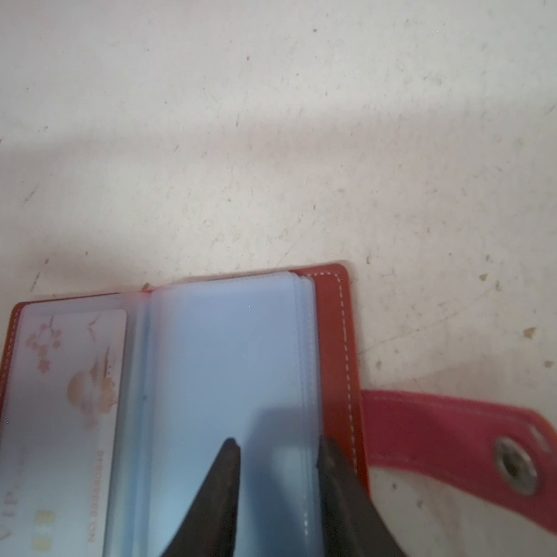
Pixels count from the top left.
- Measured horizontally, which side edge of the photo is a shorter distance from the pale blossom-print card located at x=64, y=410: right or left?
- left
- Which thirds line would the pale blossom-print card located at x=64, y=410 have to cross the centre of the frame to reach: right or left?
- right
